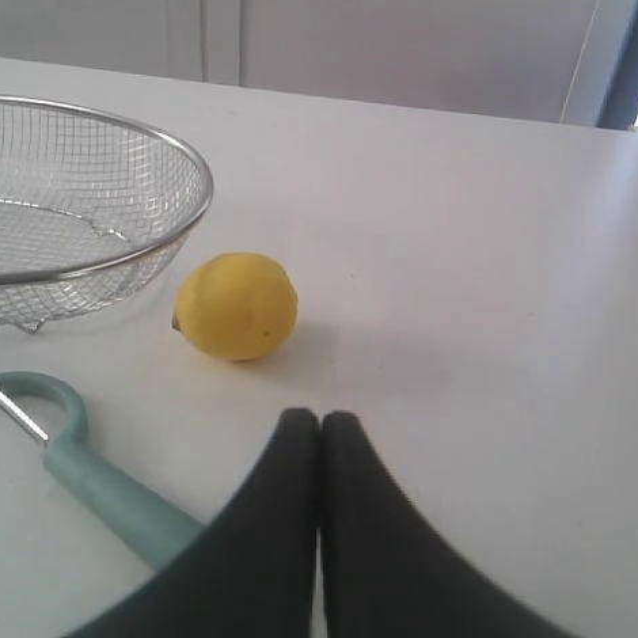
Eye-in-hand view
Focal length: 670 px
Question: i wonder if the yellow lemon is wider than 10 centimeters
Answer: No

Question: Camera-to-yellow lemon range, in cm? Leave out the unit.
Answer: 34.0

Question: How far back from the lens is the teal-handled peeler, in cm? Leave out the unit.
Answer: 28.9

